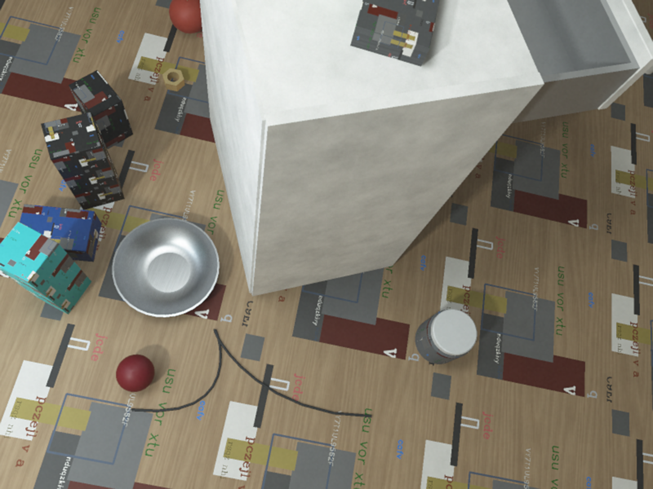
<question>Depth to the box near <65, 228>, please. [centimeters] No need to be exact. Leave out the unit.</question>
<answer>99</answer>
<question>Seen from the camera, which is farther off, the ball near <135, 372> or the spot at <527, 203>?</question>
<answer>spot at <527, 203></answer>
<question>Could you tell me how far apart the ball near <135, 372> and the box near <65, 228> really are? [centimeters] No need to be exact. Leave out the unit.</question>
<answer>28</answer>
